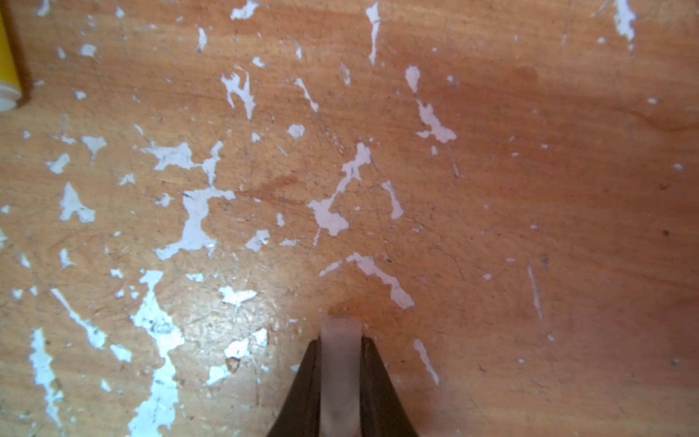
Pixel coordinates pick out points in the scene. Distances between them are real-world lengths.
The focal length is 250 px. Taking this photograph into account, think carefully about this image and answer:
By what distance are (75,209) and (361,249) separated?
11.6 cm

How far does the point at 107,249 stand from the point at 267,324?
7.0 centimetres

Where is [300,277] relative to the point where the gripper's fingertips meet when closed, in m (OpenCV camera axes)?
(-0.015, -0.026, 0.004)

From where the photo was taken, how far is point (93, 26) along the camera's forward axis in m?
0.098

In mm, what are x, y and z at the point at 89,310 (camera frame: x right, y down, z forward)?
(-101, 37, 98)

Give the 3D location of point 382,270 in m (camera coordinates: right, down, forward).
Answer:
(0.017, 0.022, 0.099)

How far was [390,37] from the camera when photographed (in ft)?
0.325

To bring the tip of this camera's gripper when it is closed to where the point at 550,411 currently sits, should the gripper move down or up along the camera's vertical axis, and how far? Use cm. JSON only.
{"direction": "down", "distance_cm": 2.5}

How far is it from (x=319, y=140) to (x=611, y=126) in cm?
11.9

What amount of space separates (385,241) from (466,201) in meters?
0.036

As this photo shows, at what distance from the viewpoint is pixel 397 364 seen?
9.8 cm

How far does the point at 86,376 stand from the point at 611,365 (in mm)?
212

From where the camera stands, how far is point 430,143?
0.099m

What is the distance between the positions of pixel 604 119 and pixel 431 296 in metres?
0.098

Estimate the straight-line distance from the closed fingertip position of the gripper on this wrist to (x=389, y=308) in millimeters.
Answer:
25

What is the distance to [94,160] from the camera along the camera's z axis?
98mm

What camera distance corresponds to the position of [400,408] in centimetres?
6.2

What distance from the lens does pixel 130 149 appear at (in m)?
0.098

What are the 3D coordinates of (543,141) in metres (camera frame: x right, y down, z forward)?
(0.082, -0.027, 0.099)

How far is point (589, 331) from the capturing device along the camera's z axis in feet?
0.325

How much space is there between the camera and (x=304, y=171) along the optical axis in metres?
0.099

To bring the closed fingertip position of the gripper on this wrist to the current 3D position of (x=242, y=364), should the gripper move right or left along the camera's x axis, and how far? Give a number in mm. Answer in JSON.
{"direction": "left", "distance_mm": 38}
